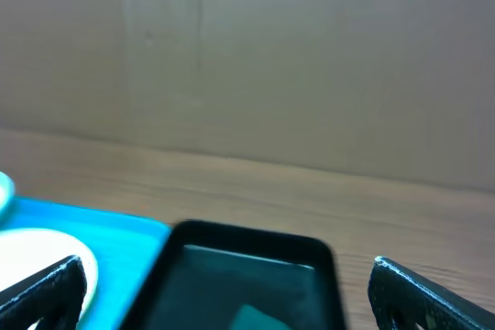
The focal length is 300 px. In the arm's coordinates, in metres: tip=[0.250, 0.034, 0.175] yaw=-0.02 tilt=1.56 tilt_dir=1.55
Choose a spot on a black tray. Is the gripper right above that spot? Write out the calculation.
Black tray: at (247, 266)
Going straight down, the gripper lands: below the image
Error right in the image: about 0.037 m
Error up in the image: about 0.196 m
Image right, in the arm's axes = (cos(yaw), sin(yaw)) = (cos(-0.02), sin(-0.02)) = (1.000, -0.020)
Image up, in the arm's axes = (-sin(yaw), cos(yaw)) = (0.020, 1.000)
Move = error right * image right + error up * image up = 0.037 * (1.000, -0.020) + 0.196 * (0.020, 1.000) = (0.041, 0.195) m
Target = tip + move = (0.250, 0.034) + (0.041, 0.195) = (0.291, 0.229) m
Distance to move = sqrt(0.041^2 + 0.195^2) = 0.199 m
Lined up (within 0.02 m)? 0.199 >= 0.02, so no
